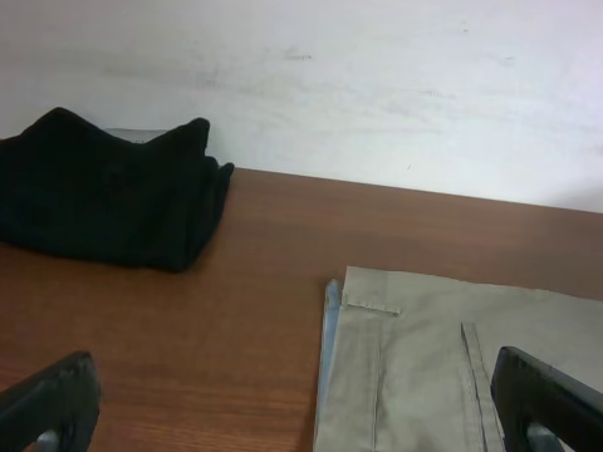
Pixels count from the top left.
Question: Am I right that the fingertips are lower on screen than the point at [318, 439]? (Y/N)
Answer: N.

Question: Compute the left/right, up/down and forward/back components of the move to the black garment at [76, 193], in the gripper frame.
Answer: Left 25.0cm, down 9.4cm, forward 35.3cm.

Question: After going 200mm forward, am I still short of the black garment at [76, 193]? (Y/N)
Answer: Y.

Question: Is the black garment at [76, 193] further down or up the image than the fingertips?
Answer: Up.

